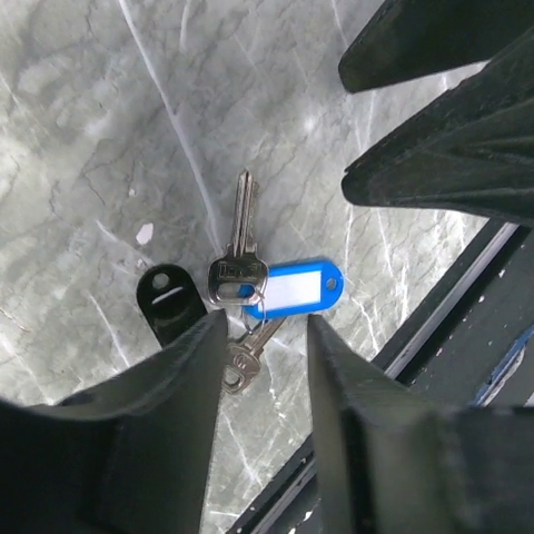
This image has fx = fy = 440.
Operator: Fingertips to the blue plastic tag near (310, 286), what's the distance?
Robot: 4.8 cm.
